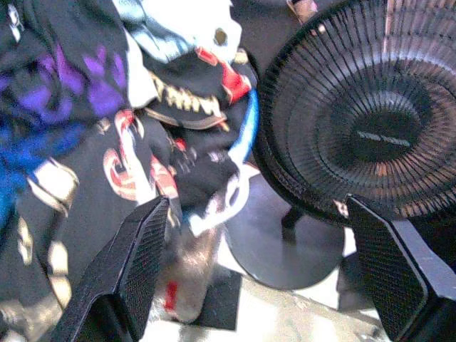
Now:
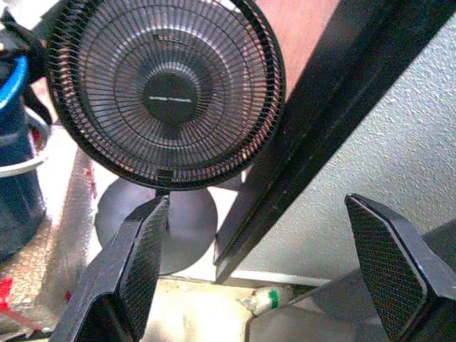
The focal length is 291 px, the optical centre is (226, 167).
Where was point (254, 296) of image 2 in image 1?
[376, 336]
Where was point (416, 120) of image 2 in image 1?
out of view
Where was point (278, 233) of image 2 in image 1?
out of view
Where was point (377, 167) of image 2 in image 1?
out of view
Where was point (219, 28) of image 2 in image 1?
out of view
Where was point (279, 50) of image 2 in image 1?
out of view
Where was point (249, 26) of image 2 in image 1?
out of view
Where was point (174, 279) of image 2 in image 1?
[294, 296]
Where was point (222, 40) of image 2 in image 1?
out of view
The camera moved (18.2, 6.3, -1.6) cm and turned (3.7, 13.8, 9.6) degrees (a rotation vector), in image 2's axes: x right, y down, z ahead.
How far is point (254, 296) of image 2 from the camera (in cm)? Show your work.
In image 1: (376, 336)
Lens distortion: small
With the camera's turn undone = (376, 336) rotated by (-3.7, -13.8, -9.6) degrees = (325, 323)
Parallax in x = 325 - 254 = 71 px
Pixels from centre = 325 - 226 = 99 px
Depth = (focal length × move right - pixels from centre × move ahead) / parallax = (291 × 18.2 - 99 × (-1.6)) / 71 = (5296.2 - (-158.4)) / 71 = 5454.6 / 71 = 76.8 cm
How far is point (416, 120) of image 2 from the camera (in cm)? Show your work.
In image 1: out of view, so can't triangulate
Estimated depth ≈ 28.9 cm
